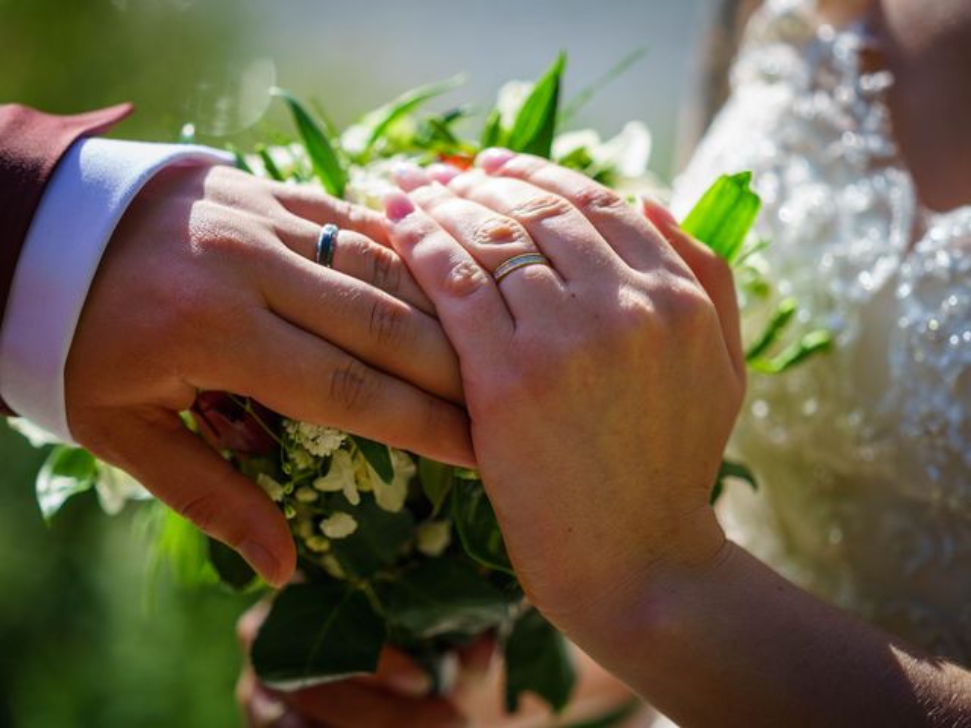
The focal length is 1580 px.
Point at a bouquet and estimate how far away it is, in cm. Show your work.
Pixel: (383, 493)
Edge pixels: (279, 687), (625, 62)
Apparent size = sqrt((625 - 279)**2 + (687 - 62)**2) = 714 px
Actual size ~ 27.0 cm
Depth = focal length * actual size / apparent size = 1580 * 27.0 / 714 = 59.7 cm
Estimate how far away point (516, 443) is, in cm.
51.8
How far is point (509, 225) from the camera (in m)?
0.537
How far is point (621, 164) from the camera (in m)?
0.650
